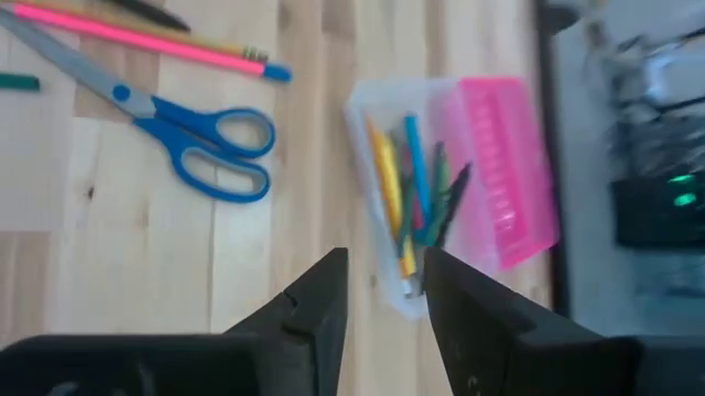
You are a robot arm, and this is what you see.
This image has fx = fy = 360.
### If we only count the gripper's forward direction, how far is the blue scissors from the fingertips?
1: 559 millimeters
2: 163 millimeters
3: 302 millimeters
2

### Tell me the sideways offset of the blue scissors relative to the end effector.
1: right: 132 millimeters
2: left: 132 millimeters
2

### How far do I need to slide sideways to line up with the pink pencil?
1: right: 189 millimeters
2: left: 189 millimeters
2

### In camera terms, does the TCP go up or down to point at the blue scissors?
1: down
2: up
2

